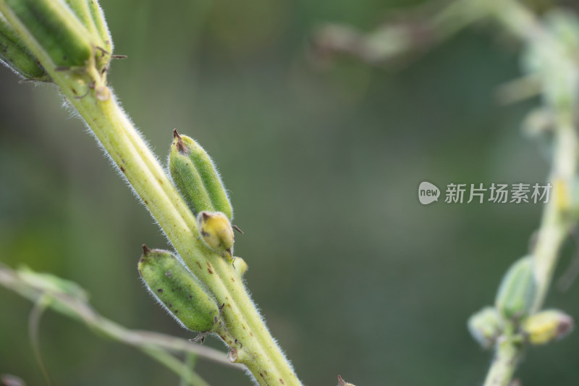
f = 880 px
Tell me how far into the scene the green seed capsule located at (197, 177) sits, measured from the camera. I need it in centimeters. 20
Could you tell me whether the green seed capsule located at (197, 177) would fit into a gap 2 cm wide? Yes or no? yes
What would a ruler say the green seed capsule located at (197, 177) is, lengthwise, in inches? 1
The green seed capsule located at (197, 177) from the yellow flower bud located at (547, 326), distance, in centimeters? 12
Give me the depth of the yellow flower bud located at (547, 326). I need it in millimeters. 257
